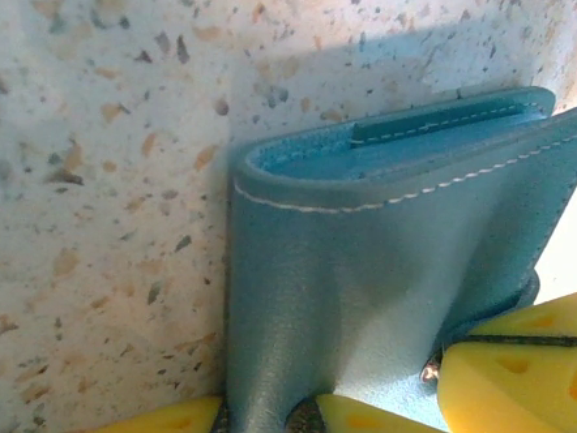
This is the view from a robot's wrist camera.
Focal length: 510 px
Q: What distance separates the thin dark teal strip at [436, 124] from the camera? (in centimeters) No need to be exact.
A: 9
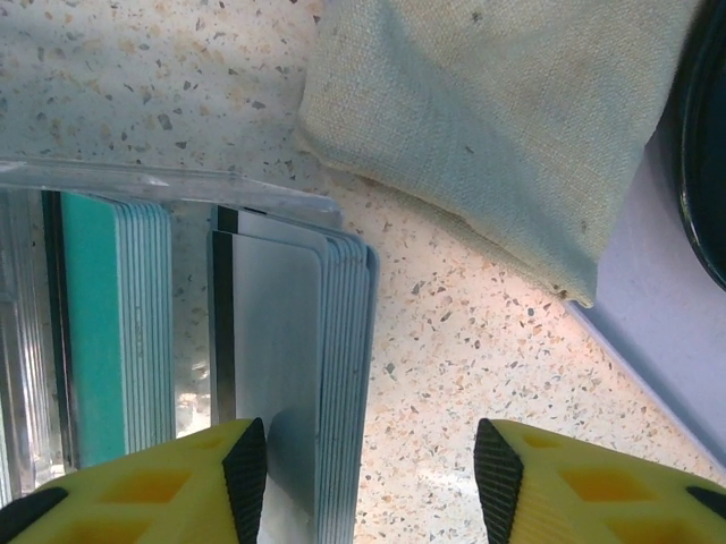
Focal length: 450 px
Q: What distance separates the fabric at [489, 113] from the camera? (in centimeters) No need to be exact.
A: 13
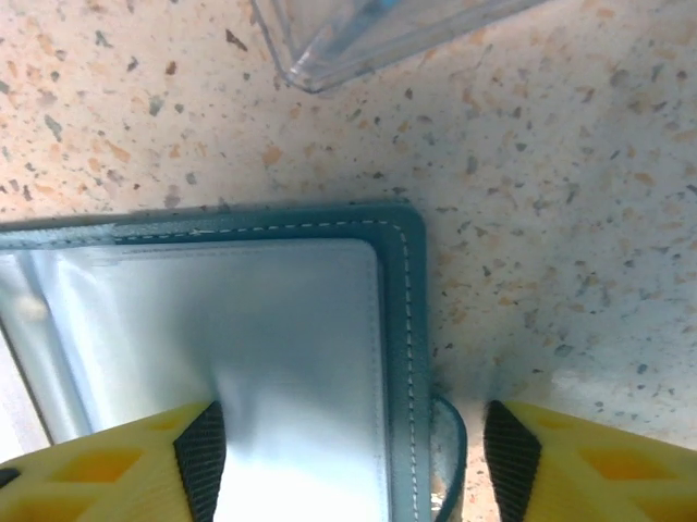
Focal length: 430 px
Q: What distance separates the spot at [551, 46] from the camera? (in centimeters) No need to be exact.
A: 7
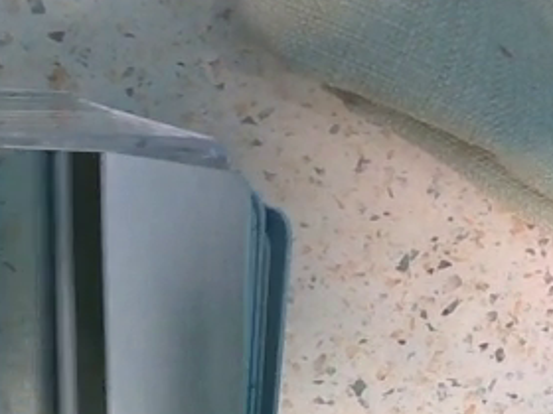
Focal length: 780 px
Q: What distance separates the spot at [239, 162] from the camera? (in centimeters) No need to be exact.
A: 17
